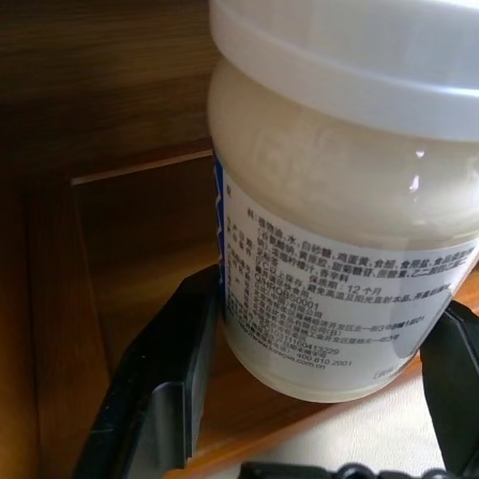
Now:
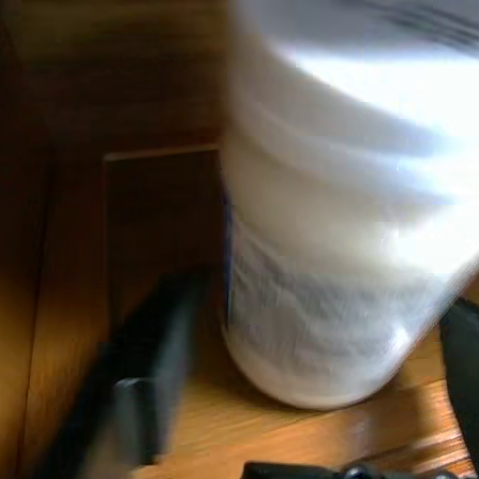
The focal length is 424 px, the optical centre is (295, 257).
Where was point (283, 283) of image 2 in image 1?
moved
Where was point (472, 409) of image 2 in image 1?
on the gripper
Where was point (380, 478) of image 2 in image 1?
on the gripper
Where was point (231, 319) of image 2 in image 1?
on the gripper
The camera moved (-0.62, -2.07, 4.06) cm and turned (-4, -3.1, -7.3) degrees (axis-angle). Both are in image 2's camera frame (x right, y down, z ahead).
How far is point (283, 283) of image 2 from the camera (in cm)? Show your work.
Match in image 1: it moved, so can't triangulate
Depth by eye ≈ 7.2 cm
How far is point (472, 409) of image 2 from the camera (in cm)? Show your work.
Match in image 1: it moves with the camera, so can't triangulate
Depth by eye ≈ 9.2 cm
